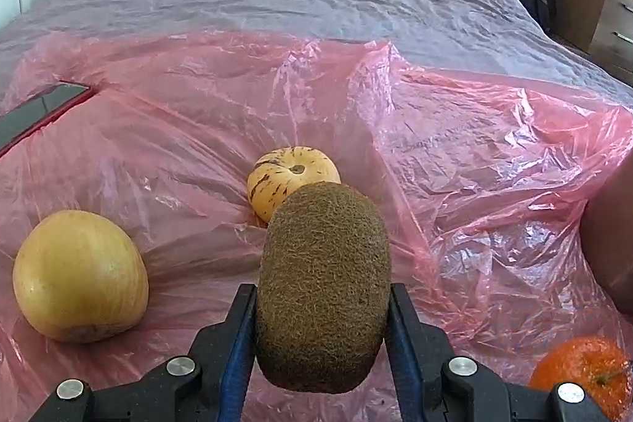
Input: To approach the phone from the side facing the brown kiwi, do I come in from the right or left, in the camera view?
Output: right
Input: If this image were split down the middle into two tiles, which tile would lack the phone, right or left?
Output: right
Input: Cutting away the image from the bottom up, is the brown kiwi gone before the phone?
Output: yes
Input: If a radar at the camera scanned the scene, which of the brown kiwi or the phone would give the shorter echo delay?
Output: the brown kiwi
